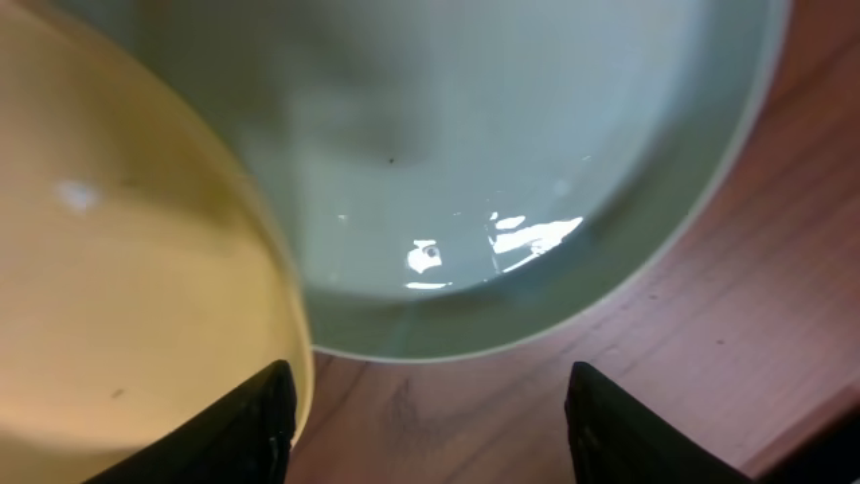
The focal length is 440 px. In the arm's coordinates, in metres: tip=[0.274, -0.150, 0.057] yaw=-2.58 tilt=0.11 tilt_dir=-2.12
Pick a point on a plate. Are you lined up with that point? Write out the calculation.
Plate: pixel (112, 149)
Spot straight below the gripper: (407, 267)
Gap right in the picture ≈ -0.088 m
Gap up in the picture ≈ 0.044 m
Picture right, in the arm's axes = (cos(yaw), sin(yaw)) = (cos(-2.58), sin(-2.58)) = (-0.846, -0.533)
Picture up, in the arm's axes = (-sin(yaw), cos(yaw)) = (0.533, -0.846)
Move = gap right × picture right + gap up × picture up = -0.088 × (-0.846, -0.533) + 0.044 × (0.533, -0.846) = (0.098, 0.010) m
Goal = tip + move = (0.274, -0.150) + (0.098, 0.010) = (0.372, -0.140) m
Length of the move = √(0.098² + 0.010²) = 0.099 m
Lined up (within 0.02 m)? 0.099 ≥ 0.02, so no
